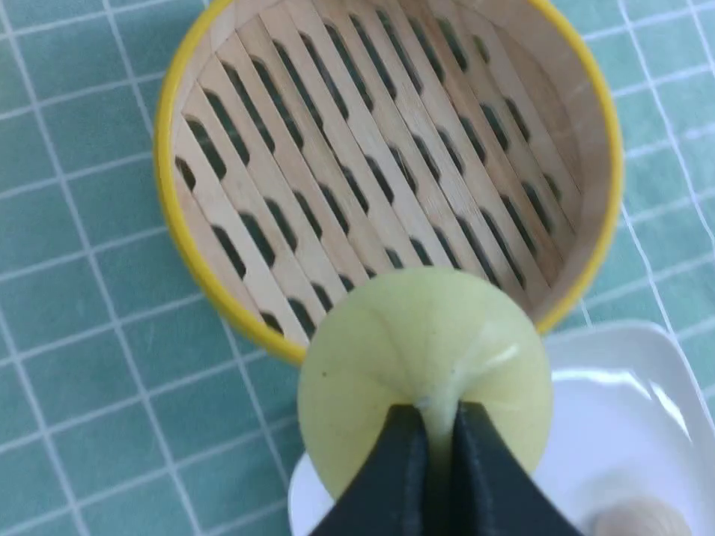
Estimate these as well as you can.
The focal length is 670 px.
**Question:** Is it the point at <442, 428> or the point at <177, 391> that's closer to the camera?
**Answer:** The point at <442, 428> sits closer.

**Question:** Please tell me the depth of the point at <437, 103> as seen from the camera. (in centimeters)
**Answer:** Its depth is about 34.0 centimetres.

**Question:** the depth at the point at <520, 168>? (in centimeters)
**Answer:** I'd estimate 34.0 centimetres.

